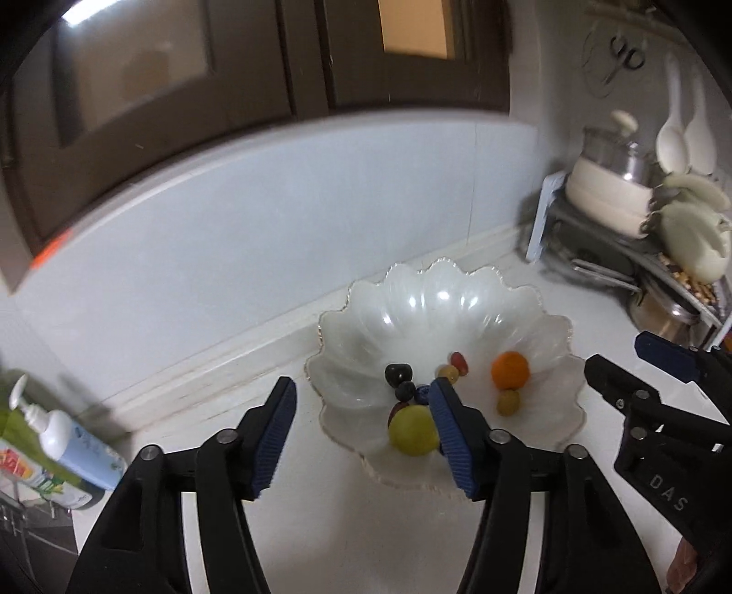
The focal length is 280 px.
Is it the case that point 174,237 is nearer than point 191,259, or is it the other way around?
point 174,237

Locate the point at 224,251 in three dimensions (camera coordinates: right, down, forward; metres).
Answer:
(-0.131, -0.055, 0.240)

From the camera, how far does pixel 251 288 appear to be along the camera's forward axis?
279mm

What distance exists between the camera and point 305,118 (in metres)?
0.256

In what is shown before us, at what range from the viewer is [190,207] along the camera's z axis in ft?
0.652

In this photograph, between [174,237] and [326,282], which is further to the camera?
[326,282]

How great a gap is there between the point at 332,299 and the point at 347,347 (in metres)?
0.070

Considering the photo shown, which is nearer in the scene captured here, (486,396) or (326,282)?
(486,396)

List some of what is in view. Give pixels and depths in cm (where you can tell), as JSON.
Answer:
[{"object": "cream pot", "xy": [609, 197]}, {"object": "green plum-like fruit", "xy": [413, 431], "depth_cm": 21.6}, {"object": "pump bottle", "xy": [69, 439]}, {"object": "scalloped white glass bowl", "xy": [540, 425]}]

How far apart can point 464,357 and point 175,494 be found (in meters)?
0.314

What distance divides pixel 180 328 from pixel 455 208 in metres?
0.382

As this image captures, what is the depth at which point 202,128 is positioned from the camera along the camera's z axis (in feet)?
0.682

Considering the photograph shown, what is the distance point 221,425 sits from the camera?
28.2 cm

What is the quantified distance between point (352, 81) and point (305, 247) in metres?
0.211

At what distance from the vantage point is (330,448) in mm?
260

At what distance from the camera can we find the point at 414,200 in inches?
12.63

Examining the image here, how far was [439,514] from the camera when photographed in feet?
0.652

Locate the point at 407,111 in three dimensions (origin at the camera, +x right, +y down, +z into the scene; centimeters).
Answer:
(5.7, -25.7, 29.4)
